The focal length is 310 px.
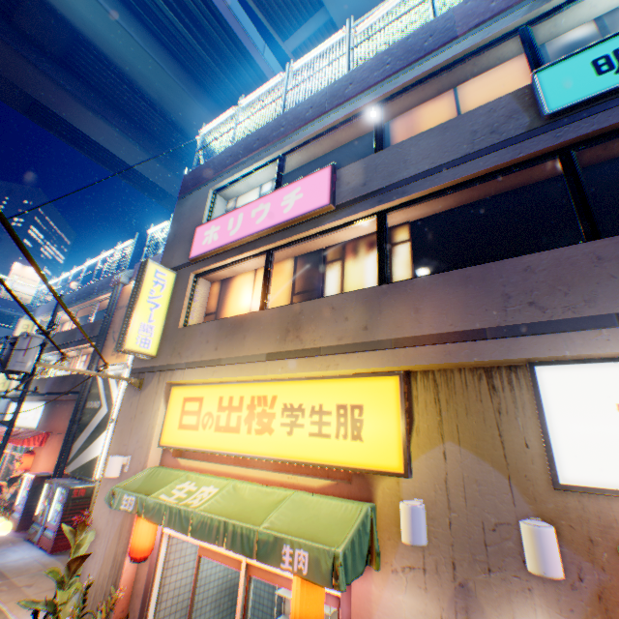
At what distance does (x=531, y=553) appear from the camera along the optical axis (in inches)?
119

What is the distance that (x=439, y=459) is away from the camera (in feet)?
13.4

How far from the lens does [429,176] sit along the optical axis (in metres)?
5.36

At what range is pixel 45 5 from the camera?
52.7ft

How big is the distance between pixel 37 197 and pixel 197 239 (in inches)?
3804

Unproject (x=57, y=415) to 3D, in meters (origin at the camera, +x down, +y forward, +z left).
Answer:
(5.82, 17.00, 13.84)

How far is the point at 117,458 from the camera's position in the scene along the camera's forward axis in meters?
6.96

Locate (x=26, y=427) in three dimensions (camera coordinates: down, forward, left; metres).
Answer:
(7.10, 18.69, 17.08)

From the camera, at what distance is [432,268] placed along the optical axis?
5.45 metres

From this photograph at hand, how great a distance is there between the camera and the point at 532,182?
502 centimetres

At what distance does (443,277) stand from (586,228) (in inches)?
68.8

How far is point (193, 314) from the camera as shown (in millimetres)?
8477

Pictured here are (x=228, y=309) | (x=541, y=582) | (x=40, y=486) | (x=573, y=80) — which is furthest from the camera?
(x=40, y=486)

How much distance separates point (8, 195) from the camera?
7188 cm

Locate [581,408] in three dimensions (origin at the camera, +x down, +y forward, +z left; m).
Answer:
(1.08, 3.37, -2.96)

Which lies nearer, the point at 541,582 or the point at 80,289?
the point at 541,582

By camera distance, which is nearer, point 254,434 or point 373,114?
point 254,434

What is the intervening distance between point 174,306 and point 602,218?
8.95 metres

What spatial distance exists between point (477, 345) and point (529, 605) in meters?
2.72

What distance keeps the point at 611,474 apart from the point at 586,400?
71cm

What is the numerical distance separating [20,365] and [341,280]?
1427cm

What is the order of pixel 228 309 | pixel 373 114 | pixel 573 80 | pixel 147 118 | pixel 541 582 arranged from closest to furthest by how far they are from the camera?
pixel 541 582 → pixel 573 80 → pixel 373 114 → pixel 228 309 → pixel 147 118

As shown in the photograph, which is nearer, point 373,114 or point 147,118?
point 373,114
